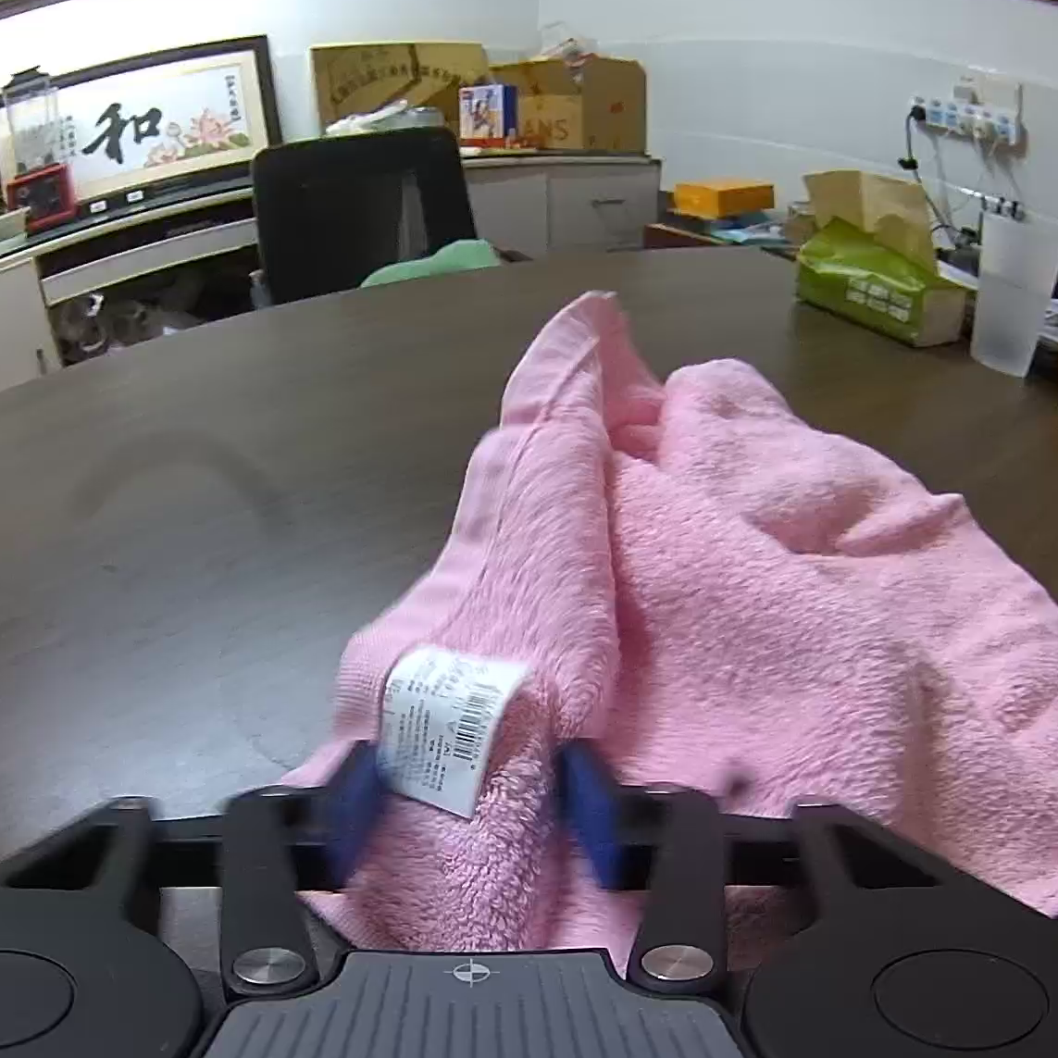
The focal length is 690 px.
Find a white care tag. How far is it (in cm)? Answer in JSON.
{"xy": [449, 727], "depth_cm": 14.7}
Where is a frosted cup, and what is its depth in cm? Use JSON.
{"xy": [1015, 295], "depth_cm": 41.0}
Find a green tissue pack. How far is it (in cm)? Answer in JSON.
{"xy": [876, 286], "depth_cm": 47.7}
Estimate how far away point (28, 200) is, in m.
1.209
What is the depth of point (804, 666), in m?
0.152
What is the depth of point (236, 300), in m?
1.564
